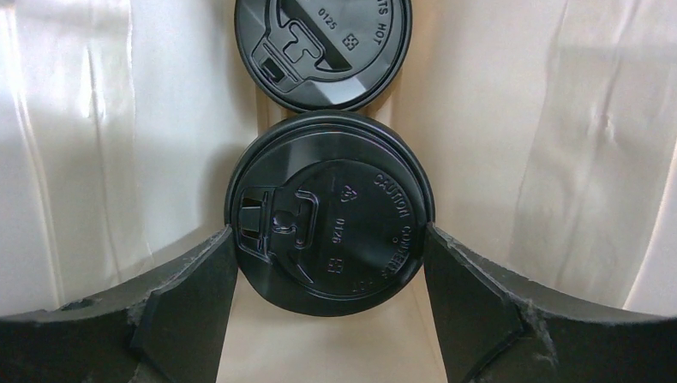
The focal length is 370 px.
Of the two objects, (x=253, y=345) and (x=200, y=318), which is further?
(x=253, y=345)

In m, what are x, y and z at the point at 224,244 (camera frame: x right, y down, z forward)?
(-0.039, 0.018, 0.126)

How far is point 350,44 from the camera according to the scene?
0.133 metres

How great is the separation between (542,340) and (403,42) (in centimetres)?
10.6

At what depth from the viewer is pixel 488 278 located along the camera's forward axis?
9.1 cm

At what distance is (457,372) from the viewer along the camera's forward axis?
0.108 m

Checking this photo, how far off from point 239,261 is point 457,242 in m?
0.081

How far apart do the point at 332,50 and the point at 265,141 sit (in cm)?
4.1

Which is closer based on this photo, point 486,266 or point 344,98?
point 486,266

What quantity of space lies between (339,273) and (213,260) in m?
0.049

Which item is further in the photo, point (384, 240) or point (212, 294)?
point (384, 240)

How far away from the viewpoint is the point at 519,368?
0.236 ft

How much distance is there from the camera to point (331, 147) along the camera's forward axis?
0.130 metres

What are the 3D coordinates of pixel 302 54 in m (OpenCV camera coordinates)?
(-0.013, -0.050, 0.135)

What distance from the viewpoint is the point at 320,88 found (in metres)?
0.139

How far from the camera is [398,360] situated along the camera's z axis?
19.3 cm

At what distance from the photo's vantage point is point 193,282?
0.097 m
